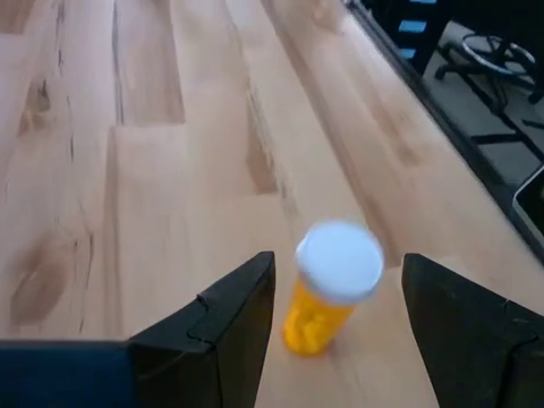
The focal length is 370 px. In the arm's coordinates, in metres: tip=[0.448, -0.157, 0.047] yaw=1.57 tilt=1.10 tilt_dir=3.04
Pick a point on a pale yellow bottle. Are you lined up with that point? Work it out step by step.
Pale yellow bottle: at (339, 254)
Going straight down, the gripper lands at: (346, 271)
Error right in the picture ≈ -0.002 m
Error up in the picture ≈ 0.005 m
Picture right, in the arm's axes = (cos(yaw), sin(yaw)) = (cos(1.57), sin(1.57)) = (0.001, 1.000)
Picture up, in the arm's axes = (-sin(yaw), cos(yaw)) = (-1.000, 0.001)
Move = error right × picture right + error up × picture up = -0.002 × (0.001, 1.000) + 0.005 × (-1.000, 0.001) = (-0.005, -0.002) m
New position = tip + move = (0.448, -0.157) + (-0.005, -0.002) = (0.443, -0.159) m
Length of the move = √((-0.005)² + (-0.002)²) = 0.005 m
Lined up (within 0.02 m)? 0.005 < 0.02, so yes
